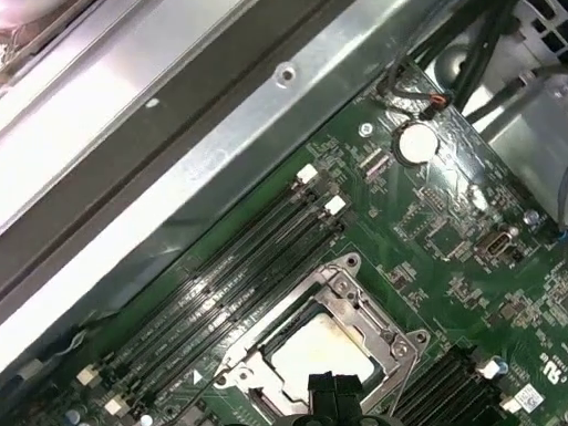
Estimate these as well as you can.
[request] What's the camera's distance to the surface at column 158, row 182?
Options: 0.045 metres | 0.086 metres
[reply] 0.086 metres
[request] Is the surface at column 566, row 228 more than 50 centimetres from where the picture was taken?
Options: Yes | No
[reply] No
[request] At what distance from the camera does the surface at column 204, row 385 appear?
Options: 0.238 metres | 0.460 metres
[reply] 0.238 metres
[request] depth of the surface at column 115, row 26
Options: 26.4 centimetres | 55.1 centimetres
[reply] 26.4 centimetres
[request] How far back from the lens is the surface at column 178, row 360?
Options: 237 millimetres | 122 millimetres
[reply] 237 millimetres
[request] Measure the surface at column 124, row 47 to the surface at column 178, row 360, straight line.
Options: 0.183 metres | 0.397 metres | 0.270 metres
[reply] 0.183 metres
